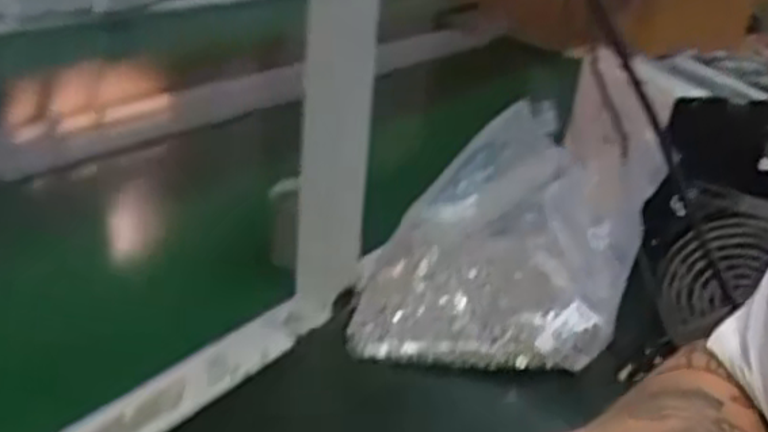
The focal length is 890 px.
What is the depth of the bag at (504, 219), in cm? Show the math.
Endpoints: (550, 101), (468, 368)
True span ~ 19.7 cm
Span in pixels = sqrt((550 - 468)**2 + (368 - 101)**2) = 279 px
Distance = focal length * true span / span in pixels = 890 * 19.7 / 279 = 62.8 cm
